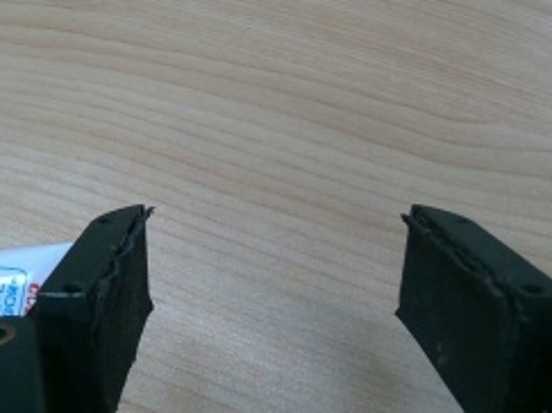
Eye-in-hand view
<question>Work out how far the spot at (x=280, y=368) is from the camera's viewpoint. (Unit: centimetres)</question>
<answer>12.6 centimetres or so.</answer>
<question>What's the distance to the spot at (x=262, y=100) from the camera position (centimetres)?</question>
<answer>Around 17.2 centimetres.</answer>
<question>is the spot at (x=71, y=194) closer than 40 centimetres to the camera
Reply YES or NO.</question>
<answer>YES</answer>
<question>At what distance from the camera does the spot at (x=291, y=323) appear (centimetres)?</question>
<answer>It's 13.2 centimetres away.</answer>
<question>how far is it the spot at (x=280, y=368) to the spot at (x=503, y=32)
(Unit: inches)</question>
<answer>5.9 inches or so.</answer>
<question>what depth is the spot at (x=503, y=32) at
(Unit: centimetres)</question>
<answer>Somewhere near 19.0 centimetres.</answer>
